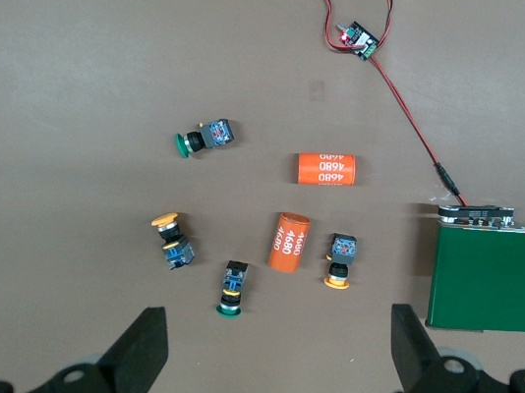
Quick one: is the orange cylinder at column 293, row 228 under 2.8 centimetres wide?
No.
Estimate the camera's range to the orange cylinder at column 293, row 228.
55.2 centimetres.
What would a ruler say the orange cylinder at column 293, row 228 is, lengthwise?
8.4 centimetres.
